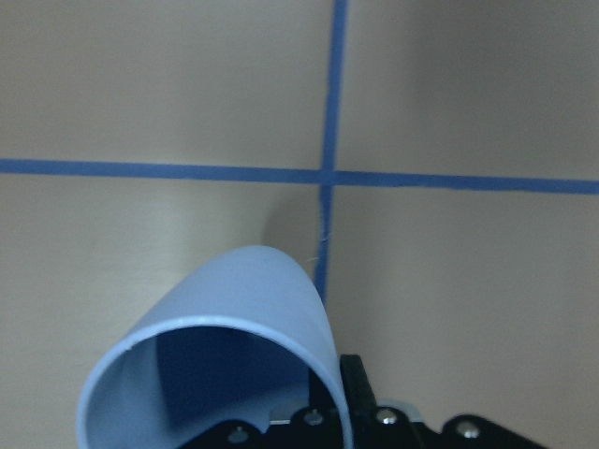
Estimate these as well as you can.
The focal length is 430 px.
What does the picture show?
It shows a light blue cup by a black gripper, over a pale surface marked with crossing blue lines.
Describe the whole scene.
A light blue cup is tilted in the lower left, with its open rim toward the camera and black gripper parts with metal screws at the bottom edge. Behind it is a plain, pale surface. Two blue lines cross on that surface, one running across the view and the other running up and down.
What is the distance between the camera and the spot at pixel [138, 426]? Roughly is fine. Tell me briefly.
The camera is 6 inches from the spot at pixel [138, 426].
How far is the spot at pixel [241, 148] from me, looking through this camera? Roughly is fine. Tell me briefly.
Around 12 inches.
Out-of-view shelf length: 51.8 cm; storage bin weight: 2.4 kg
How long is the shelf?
51.8 cm
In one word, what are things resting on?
Table
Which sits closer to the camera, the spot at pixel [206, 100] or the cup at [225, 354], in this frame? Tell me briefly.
The cup at [225, 354], by the look of it.
